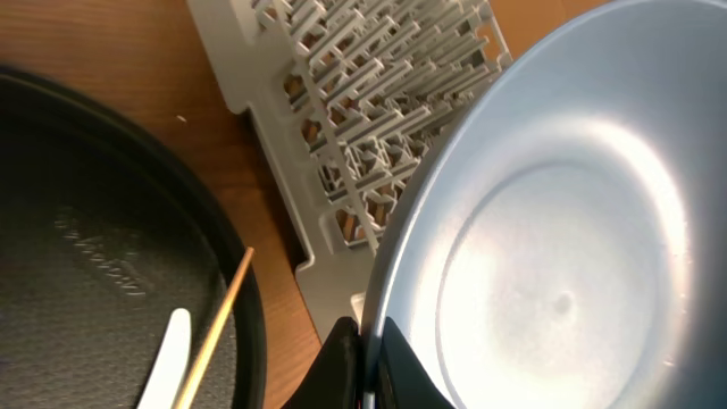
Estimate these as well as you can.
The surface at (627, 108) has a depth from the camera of 134 mm.
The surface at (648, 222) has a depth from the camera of 157 mm.
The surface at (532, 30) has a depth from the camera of 728 mm.
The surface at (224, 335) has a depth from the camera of 276 mm.
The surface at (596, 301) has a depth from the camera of 149 mm.
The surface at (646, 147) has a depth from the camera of 145 mm.
